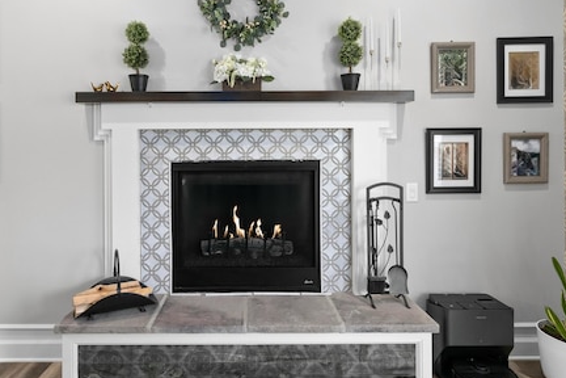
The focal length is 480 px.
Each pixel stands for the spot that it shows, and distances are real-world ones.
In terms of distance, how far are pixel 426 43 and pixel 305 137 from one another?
93 cm

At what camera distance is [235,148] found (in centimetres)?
295

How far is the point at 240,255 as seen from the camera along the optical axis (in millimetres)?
3032

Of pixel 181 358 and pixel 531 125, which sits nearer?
pixel 181 358

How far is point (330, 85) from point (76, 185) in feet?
5.53

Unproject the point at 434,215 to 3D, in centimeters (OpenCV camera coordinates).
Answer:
(93, 16, 305)

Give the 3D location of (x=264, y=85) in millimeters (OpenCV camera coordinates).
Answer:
(-119, -638, 2924)

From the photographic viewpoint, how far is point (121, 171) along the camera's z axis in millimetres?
2829

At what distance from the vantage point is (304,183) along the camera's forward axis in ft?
9.90

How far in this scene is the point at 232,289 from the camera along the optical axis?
3.01 metres

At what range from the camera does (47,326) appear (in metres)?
2.89

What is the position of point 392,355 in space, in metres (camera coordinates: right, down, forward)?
(0.55, 0.83, 2.52)

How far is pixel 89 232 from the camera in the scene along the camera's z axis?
2.89 meters

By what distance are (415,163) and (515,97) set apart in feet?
2.36

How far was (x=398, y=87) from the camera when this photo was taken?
2967mm

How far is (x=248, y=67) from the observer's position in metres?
2.75

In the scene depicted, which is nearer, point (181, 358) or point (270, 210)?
point (181, 358)

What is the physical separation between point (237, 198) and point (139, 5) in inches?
52.7

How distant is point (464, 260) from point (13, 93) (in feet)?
9.70

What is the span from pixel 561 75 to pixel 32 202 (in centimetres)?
334
